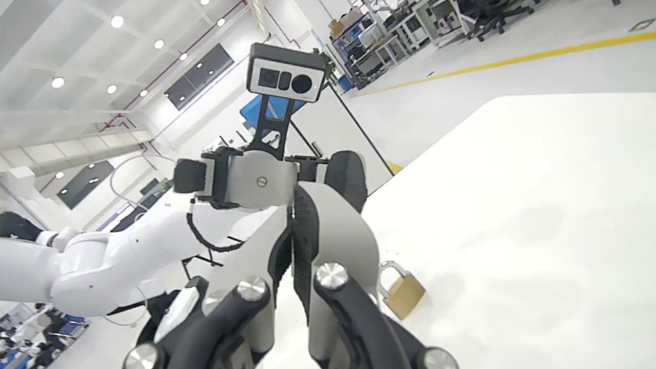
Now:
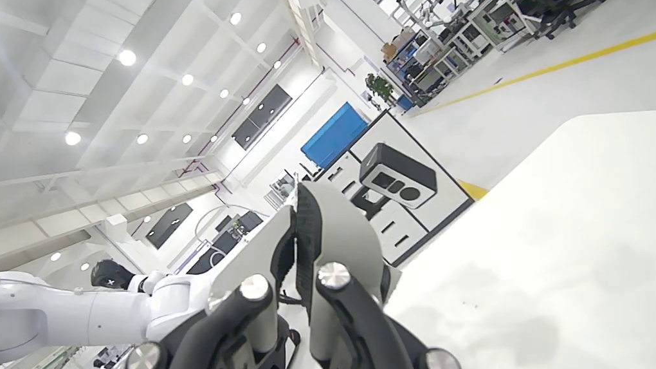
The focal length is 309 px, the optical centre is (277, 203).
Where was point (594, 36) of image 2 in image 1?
[515, 44]
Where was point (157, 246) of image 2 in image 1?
[71, 206]
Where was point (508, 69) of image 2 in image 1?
[440, 64]
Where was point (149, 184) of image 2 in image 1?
[67, 136]
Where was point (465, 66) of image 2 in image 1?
[403, 56]
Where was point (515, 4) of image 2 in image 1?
[455, 2]
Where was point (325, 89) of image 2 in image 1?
hidden
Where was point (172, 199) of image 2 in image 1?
[90, 155]
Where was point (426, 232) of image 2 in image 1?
hidden
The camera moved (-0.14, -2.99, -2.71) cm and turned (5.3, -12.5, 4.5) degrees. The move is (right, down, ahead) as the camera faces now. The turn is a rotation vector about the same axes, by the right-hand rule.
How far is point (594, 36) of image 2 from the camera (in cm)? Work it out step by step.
Match in image 1: (515, 44)
Lens distortion: too large to triangulate
Estimated depth ≈ 236.2 cm
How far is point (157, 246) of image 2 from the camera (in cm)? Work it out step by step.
Match in image 1: (71, 206)
Lens distortion: too large to triangulate
Estimated depth ≈ 591.6 cm
